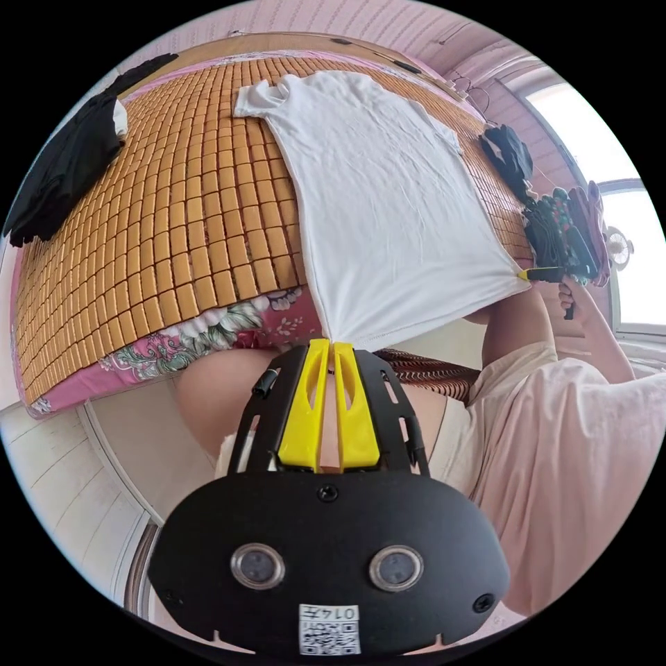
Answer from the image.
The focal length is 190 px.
<question>Quick one: depth of the surface at (264, 220)? Round it. Tell me briefly.</question>
<answer>The surface at (264, 220) sits about 22 centimetres away.</answer>
<question>Quick one: depth of the surface at (495, 316)? Round it. Tell me briefly.</question>
<answer>The surface at (495, 316) sits about 44 centimetres away.</answer>
<question>Quick one: depth of the surface at (216, 282)? Round it. Tell me briefly.</question>
<answer>The surface at (216, 282) sits about 20 centimetres away.</answer>
<question>Quick one: depth of the surface at (195, 327)? Round it. Tell me briefly.</question>
<answer>The surface at (195, 327) sits about 20 centimetres away.</answer>
<question>Quick one: depth of the surface at (456, 268)? Round it. Tell me briefly.</question>
<answer>The surface at (456, 268) sits about 31 centimetres away.</answer>
<question>Quick one: depth of the surface at (265, 447)? Round it. Tell me briefly.</question>
<answer>The surface at (265, 447) sits about 6 centimetres away.</answer>
